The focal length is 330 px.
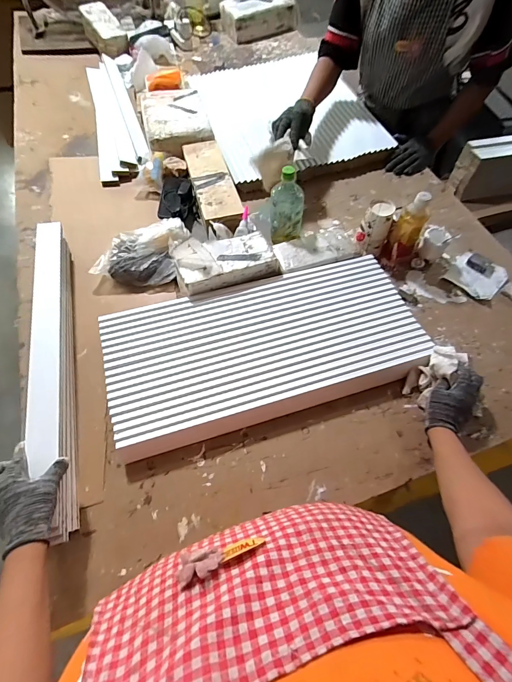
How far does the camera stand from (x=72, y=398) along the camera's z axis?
0.654m

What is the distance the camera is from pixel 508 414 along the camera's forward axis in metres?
0.695

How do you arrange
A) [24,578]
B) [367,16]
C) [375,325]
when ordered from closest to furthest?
[24,578], [375,325], [367,16]

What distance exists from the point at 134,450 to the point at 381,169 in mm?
1100

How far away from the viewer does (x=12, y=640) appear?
0.359 metres

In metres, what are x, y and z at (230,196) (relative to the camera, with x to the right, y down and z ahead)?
(-0.070, -0.397, 0.901)

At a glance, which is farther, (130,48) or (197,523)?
(130,48)

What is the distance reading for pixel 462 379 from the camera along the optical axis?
0.627m

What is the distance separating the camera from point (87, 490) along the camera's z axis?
58.6cm

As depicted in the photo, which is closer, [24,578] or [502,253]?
[24,578]

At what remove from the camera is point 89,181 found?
3.333ft

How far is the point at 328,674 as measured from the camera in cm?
16.8

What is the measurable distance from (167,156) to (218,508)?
1.014m

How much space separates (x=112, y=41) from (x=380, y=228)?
1.504m

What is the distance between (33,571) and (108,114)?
1.377 metres

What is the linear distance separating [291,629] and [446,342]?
72.4 cm

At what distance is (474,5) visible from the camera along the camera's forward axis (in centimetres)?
81.6

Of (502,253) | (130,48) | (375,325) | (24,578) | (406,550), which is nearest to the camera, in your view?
(406,550)

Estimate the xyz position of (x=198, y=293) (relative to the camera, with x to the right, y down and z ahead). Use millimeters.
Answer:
(-129, -107, 735)

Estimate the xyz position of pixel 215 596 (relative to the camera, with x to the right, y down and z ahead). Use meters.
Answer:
(-0.027, 0.170, 0.218)

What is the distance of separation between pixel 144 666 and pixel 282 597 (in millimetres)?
87

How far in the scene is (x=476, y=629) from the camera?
0.600 ft
